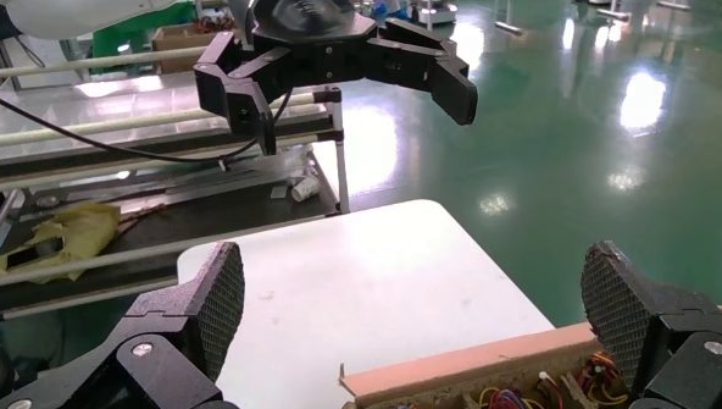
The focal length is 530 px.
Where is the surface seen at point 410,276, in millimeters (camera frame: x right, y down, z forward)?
(94, 136, 998)

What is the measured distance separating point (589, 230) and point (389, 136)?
1507 millimetres

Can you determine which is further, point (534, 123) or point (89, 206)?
point (534, 123)

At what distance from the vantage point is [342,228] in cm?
116.0

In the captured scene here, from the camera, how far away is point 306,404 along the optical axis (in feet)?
2.491

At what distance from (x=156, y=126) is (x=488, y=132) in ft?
8.096

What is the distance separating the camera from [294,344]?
2.840ft

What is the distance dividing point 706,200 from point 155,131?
2612 millimetres

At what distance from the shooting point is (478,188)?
2.897 m

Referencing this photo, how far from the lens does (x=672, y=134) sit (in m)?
3.306

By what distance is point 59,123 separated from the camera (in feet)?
5.075

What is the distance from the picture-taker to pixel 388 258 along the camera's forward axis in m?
1.054

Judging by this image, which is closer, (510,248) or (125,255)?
(125,255)

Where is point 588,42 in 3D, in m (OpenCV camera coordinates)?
(2.196, -1.562, 5.127)

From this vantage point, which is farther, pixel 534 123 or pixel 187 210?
pixel 534 123

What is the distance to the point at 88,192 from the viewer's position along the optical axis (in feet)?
6.638

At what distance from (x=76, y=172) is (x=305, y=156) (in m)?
0.906

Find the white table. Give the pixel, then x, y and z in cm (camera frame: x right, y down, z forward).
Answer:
(367, 298), at (1.3, 17.0, 95.5)
